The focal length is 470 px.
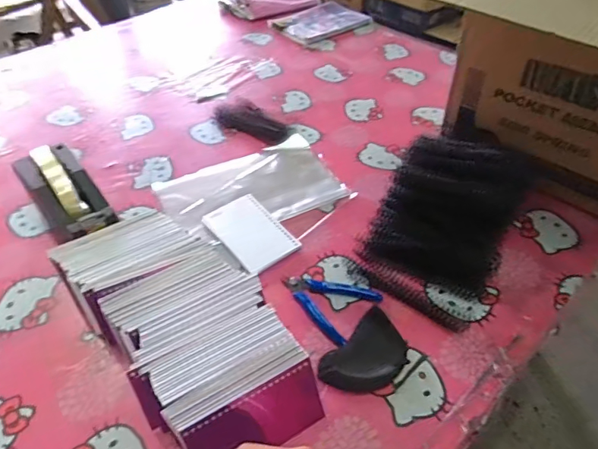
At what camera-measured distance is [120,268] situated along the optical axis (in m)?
0.51

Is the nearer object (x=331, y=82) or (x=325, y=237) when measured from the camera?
(x=325, y=237)

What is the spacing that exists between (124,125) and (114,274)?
44.2 centimetres

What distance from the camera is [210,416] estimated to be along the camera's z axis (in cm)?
40.8

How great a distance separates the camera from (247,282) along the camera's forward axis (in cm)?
49.9

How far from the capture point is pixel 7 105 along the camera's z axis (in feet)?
3.00

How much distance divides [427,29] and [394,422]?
188.9 cm

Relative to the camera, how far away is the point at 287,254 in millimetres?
625

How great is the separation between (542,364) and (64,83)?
58.48 inches

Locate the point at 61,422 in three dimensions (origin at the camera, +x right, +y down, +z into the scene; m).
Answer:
(-0.240, 0.200, 0.471)

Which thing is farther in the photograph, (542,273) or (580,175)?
(580,175)

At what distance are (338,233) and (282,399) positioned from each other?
0.27m

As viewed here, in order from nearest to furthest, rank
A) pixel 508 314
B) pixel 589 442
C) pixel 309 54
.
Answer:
pixel 508 314
pixel 309 54
pixel 589 442

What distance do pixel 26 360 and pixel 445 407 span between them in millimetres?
454

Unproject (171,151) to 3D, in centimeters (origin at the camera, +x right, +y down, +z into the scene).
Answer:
(-21.9, -12.6, 80.7)

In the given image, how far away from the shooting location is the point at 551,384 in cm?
138.5

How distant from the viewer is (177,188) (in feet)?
2.39

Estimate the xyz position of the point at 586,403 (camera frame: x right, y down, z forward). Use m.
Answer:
(0.834, 0.521, 1.358)

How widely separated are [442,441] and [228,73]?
82.4 centimetres

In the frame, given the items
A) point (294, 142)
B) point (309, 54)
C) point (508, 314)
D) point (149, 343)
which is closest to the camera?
point (149, 343)

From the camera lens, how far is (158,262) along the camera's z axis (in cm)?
51.9

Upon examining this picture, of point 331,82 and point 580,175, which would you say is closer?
point 580,175

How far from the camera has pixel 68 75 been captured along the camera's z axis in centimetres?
101.1
